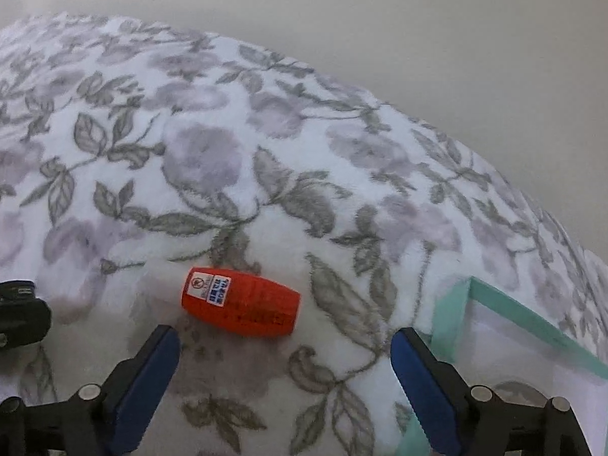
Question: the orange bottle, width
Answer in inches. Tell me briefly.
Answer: About 1.0 inches, judging by the image.

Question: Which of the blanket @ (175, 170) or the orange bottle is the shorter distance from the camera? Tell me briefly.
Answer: The orange bottle, by the look of it.

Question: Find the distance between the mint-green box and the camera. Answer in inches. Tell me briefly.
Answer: 6.2 inches from the camera.

